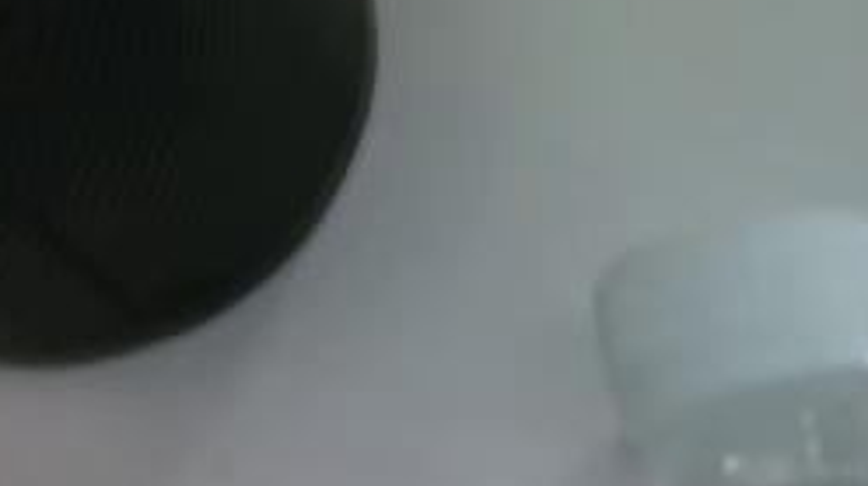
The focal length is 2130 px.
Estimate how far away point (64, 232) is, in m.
0.218
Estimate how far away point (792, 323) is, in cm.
25.7
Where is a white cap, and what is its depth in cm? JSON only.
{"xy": [775, 302], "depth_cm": 25.8}
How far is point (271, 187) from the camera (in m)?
0.248
